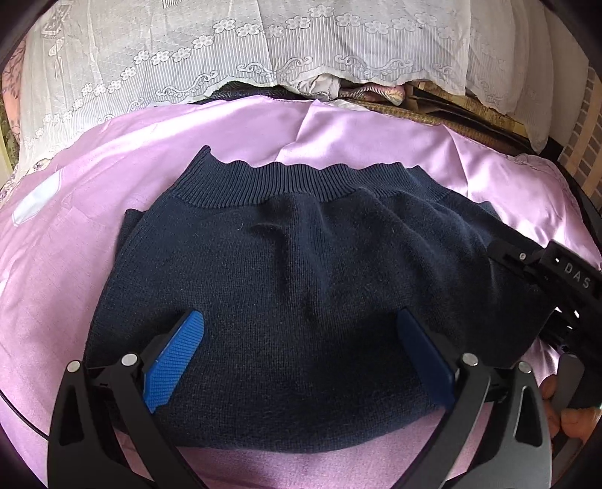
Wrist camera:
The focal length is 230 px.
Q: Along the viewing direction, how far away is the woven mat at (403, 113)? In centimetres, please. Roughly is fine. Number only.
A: 43
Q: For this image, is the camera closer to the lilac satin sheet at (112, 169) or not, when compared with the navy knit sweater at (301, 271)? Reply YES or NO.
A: NO
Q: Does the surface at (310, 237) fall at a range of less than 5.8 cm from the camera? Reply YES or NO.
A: NO
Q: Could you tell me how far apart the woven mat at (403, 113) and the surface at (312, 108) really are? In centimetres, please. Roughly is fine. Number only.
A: 26
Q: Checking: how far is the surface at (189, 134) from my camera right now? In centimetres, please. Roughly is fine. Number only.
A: 30
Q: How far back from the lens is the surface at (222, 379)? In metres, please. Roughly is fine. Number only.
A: 0.09
